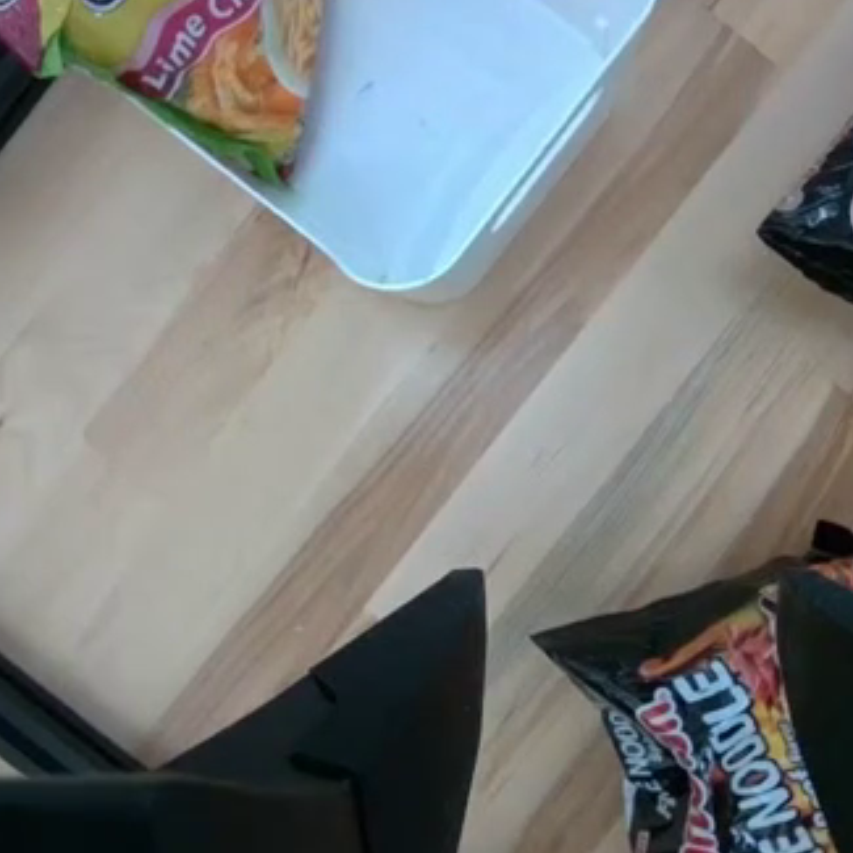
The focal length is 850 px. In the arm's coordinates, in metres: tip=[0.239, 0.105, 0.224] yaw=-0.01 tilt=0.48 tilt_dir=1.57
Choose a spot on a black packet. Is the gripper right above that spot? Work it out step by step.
Black packet: at (728, 767)
Spot straight below the gripper: (586, 590)
Offset right in the image ≈ 0.046 m
Offset up in the image ≈ -0.058 m
Image right, in the arm's axes = (cos(yaw), sin(yaw)) = (cos(-0.01), sin(-0.01)) = (1.000, -0.010)
Image up, in the arm's axes = (-sin(yaw), cos(yaw)) = (0.010, 1.000)
Move = offset right · image right + offset up · image up = 0.046 · (1.000, -0.010) + (-0.058) · (0.010, 1.000) = (0.045, -0.058) m
Goal = tip + move = (0.239, 0.105) + (0.045, -0.058) = (0.284, 0.047) m
Distance to move = √(0.045² + (-0.058)²) = 0.073 m
Lined up (within 0.02 m)? 0.073 ≥ 0.02, so no
